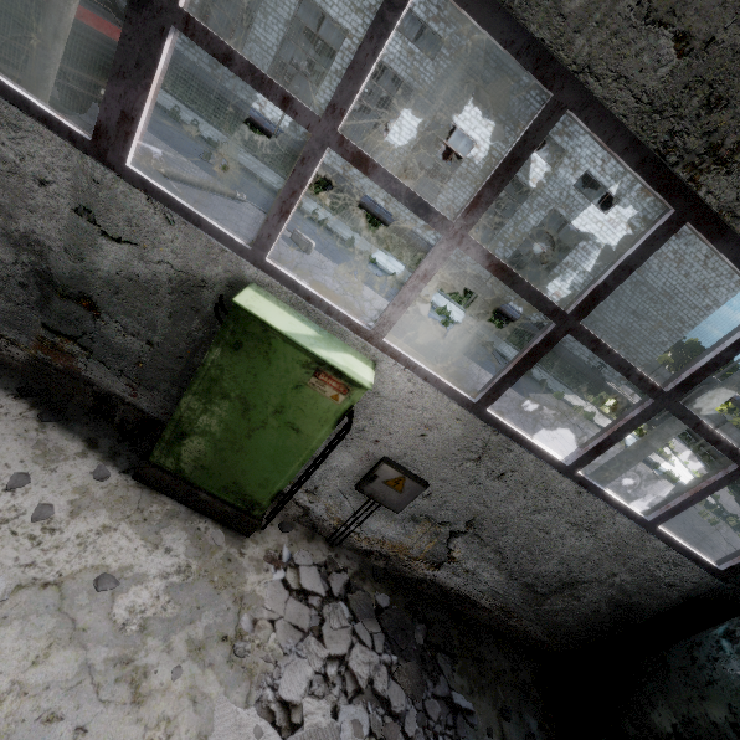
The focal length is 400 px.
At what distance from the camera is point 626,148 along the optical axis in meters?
2.91

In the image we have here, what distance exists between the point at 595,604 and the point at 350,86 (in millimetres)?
6539

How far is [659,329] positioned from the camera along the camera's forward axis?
90.3ft

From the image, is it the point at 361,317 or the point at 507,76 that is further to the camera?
the point at 507,76

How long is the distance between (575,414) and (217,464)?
19.1m

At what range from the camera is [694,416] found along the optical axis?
12.9ft

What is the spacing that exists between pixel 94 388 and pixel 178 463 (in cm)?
129

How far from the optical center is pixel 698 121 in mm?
2764

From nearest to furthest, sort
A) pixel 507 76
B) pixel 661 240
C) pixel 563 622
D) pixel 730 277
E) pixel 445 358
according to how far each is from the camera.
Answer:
1. pixel 661 240
2. pixel 563 622
3. pixel 445 358
4. pixel 507 76
5. pixel 730 277

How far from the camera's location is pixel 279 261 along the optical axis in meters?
11.2

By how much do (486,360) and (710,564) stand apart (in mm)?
12128

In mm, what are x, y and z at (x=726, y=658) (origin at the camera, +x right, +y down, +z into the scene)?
(3743, 3026, 4215)

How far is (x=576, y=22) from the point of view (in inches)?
101

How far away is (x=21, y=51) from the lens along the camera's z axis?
770 centimetres

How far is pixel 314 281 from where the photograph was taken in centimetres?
1169

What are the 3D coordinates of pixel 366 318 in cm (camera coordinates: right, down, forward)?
(-10, -156, 1202)

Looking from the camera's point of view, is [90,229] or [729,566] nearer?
[90,229]

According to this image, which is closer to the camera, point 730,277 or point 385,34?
point 385,34

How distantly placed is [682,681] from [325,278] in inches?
442

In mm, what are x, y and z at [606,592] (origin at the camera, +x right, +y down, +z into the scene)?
(3079, 2901, 5216)

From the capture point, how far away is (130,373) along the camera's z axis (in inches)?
164

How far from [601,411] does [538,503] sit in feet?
72.8

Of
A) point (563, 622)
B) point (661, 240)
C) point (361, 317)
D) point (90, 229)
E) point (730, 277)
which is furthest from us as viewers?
point (730, 277)
